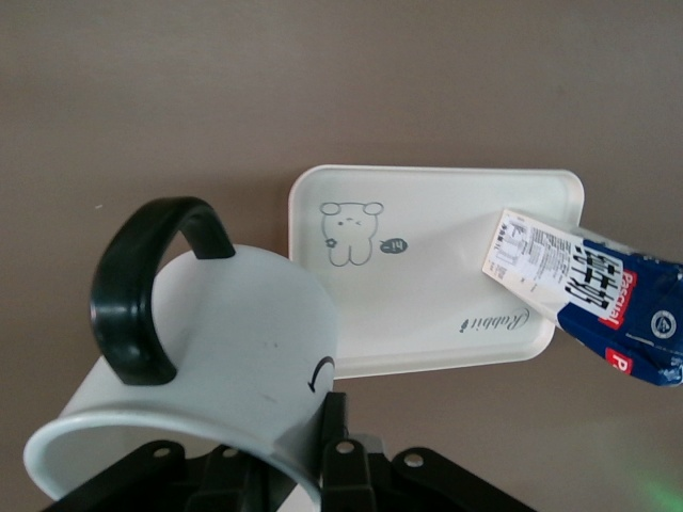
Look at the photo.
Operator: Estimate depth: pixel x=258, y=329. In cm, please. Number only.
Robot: 13.3
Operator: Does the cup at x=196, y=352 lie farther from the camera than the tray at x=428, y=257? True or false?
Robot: False.
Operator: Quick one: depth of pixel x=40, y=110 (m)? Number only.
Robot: 0.306
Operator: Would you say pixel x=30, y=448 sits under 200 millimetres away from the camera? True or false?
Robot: True.
